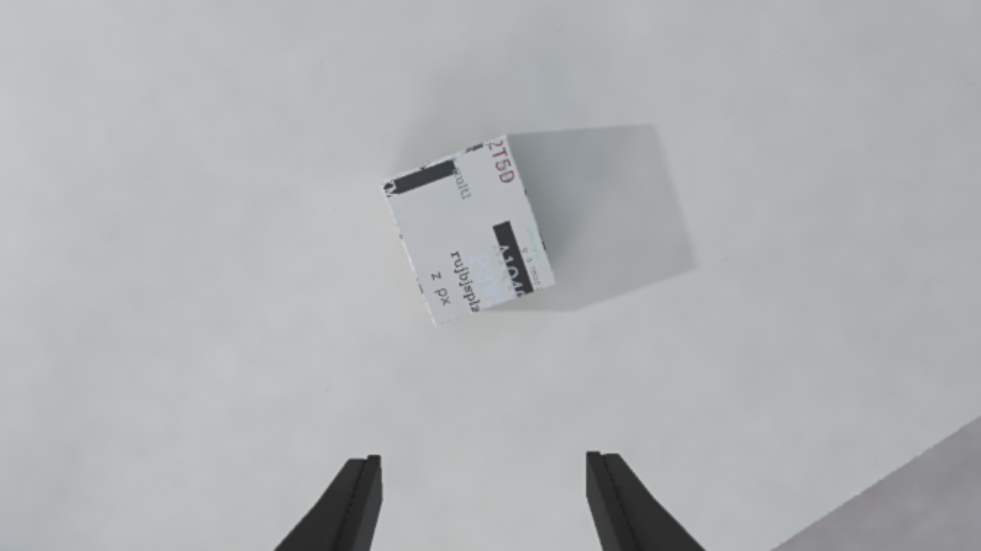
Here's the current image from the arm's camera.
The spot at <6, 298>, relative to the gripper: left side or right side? Confirmed: left.
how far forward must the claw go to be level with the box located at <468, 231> Estimated 11.6 in.
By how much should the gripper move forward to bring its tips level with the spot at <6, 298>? 13.1 in along the approach axis.
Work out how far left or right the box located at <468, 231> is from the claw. I'd say 0.2 in to the left.
